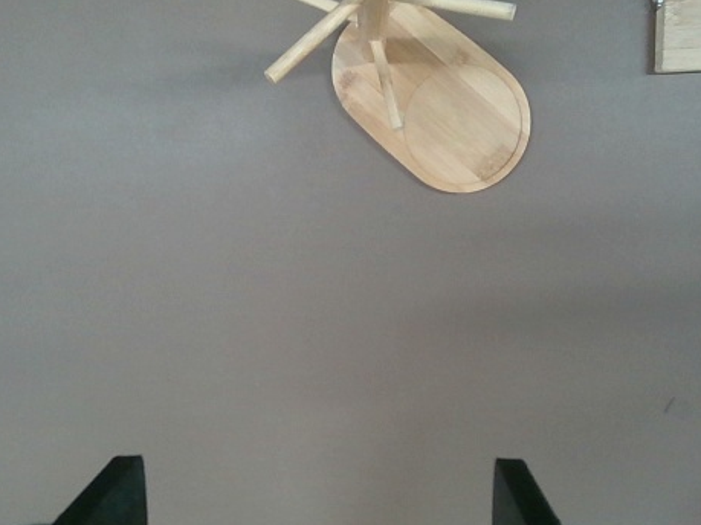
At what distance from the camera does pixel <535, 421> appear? Seen from the camera, pixel <535, 421> lies at a depth of 26.0 inches.
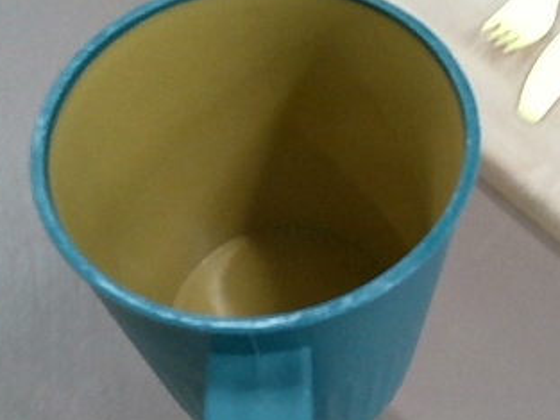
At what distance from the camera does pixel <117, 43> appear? Seen from the camera, pixel <117, 43> lies at a depth of 5.6 inches.
